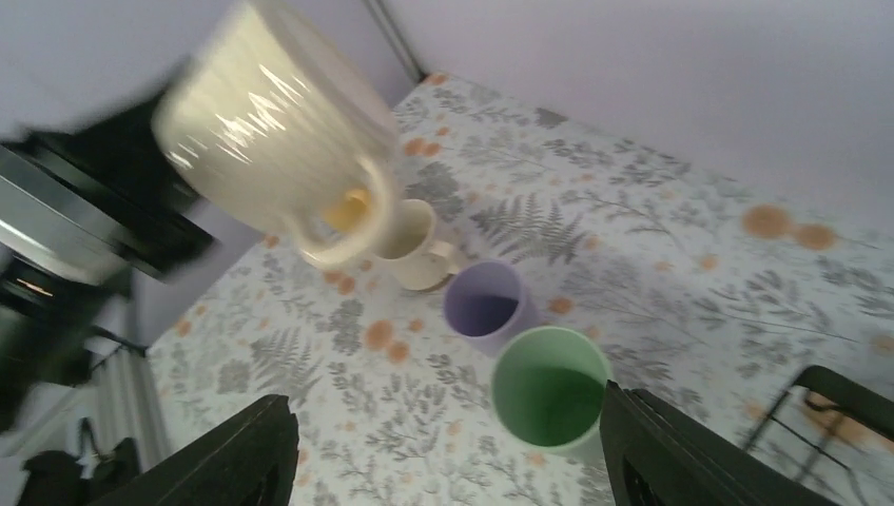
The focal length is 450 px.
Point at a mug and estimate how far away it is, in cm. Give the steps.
Pixel: (420, 255)
Edges: (391, 272), (439, 227)
Apparent span = √((439 − 391)² + (272 − 227)²) = 66 px
True span ≈ 7.7 cm
Depth = focal length × true span ÷ apparent span = 450 × 7.7 ÷ 66 = 52.5 cm
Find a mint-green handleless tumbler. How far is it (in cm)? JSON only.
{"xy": [550, 378], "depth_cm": 38.1}
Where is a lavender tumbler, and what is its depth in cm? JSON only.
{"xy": [491, 313], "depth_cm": 46.2}
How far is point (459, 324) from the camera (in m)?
0.42
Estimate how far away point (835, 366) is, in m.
0.35
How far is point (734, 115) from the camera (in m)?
0.41
